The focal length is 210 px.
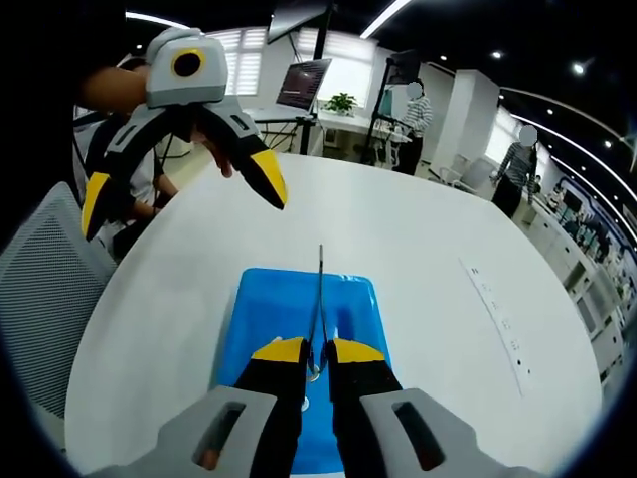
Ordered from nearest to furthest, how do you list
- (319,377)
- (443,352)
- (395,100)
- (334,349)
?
(334,349)
(319,377)
(443,352)
(395,100)

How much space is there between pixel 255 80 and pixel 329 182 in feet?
13.55

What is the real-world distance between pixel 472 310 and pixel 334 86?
4.27 m

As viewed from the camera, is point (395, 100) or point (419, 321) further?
point (395, 100)

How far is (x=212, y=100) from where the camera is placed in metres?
0.15

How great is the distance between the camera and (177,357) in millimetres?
146

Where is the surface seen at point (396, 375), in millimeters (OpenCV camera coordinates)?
(79, 137, 171)

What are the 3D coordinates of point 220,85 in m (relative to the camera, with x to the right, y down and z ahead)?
(-0.085, -0.135, 0.135)

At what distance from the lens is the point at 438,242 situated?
1.252 feet

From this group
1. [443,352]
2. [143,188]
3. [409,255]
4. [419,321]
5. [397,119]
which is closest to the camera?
[443,352]

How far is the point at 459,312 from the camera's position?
0.24 meters

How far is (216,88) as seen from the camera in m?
0.14

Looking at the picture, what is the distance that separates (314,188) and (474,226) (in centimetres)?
46.0

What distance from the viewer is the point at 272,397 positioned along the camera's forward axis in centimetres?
5.2

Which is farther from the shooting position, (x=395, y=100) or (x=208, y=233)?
(x=395, y=100)

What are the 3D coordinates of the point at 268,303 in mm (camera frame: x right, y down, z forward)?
(-52, 66, 208)

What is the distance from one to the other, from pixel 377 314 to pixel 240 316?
0.12 meters

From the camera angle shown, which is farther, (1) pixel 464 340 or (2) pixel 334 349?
(1) pixel 464 340

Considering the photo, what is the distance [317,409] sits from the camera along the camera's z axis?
0.14 meters

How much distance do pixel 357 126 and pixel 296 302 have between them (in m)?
2.07

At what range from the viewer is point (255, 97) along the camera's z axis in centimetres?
334.9

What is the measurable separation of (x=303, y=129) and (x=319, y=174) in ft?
1.34

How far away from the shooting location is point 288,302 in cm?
20.9
